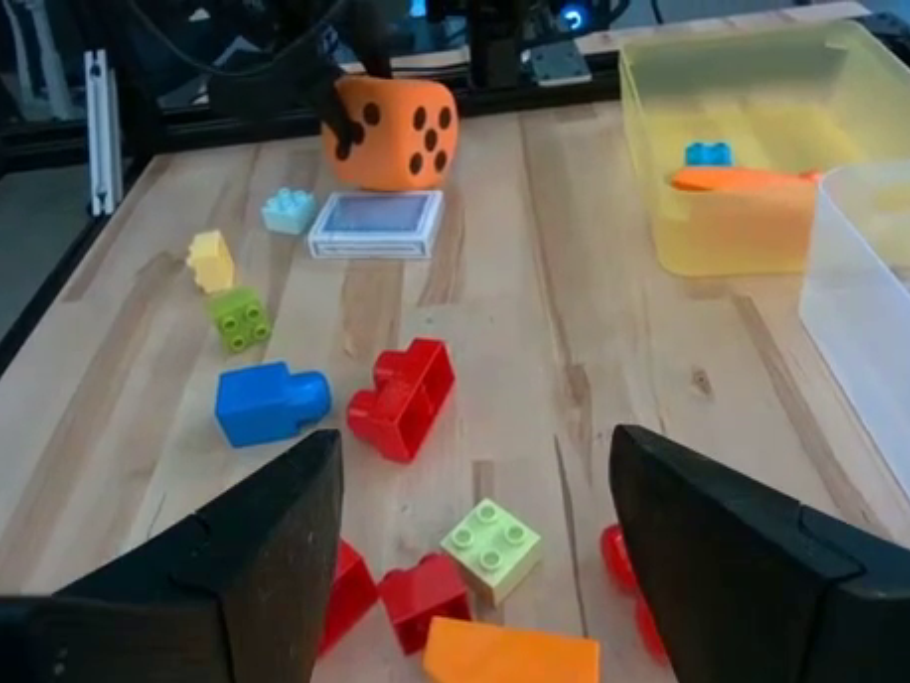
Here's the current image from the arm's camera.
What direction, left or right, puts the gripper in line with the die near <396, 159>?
left
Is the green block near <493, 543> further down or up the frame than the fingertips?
down
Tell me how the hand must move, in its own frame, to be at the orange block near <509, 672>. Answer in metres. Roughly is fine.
right: 0.02 m; down: 0.13 m; forward: 0.08 m
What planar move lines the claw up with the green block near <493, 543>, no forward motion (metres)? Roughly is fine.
right: 0.02 m; down: 0.12 m
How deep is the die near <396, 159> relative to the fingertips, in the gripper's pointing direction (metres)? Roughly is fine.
about 0.42 m
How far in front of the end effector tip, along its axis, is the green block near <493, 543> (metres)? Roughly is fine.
about 0.14 m
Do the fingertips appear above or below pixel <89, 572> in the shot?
above
